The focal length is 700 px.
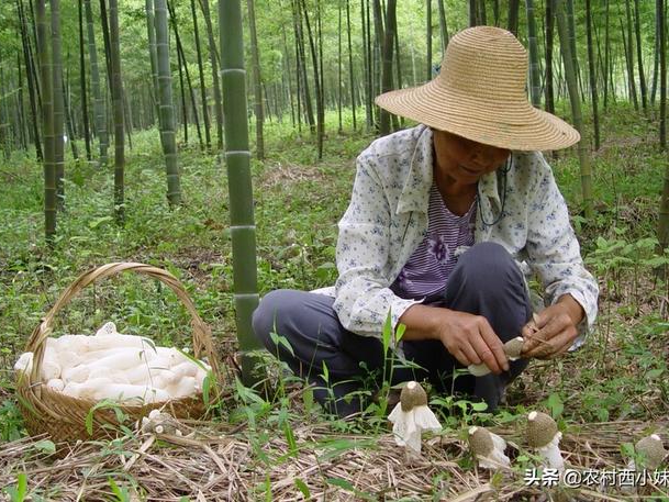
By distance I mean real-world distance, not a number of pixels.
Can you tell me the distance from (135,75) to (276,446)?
905 inches

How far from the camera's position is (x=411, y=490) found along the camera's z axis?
1.37 meters

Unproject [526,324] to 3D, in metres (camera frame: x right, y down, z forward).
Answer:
(0.52, 0.20, 1.90)

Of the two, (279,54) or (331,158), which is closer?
(331,158)

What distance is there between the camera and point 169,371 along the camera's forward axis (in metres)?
2.05

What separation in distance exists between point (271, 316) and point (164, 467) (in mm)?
681

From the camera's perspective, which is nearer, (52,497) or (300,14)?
(52,497)

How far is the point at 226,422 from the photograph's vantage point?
192 centimetres

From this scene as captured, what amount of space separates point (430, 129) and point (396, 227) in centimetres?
31

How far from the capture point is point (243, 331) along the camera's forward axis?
2233 mm

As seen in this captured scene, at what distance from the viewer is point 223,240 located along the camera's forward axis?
199 inches

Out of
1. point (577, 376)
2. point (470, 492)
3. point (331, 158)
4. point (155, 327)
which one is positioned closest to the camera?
point (470, 492)

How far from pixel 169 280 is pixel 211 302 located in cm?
115

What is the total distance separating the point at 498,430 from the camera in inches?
64.5

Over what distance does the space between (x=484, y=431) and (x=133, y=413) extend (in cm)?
92

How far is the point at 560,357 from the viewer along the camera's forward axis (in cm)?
251

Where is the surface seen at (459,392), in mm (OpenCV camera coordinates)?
(390, 441, 2185)

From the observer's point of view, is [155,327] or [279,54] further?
[279,54]

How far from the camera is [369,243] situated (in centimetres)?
204

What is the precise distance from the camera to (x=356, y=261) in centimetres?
202

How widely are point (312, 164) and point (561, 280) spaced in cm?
736

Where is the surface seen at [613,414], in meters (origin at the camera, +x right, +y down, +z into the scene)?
(0.82, 0.48, 2.06)

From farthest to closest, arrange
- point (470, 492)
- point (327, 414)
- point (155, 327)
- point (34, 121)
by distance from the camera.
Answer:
point (34, 121) → point (155, 327) → point (327, 414) → point (470, 492)
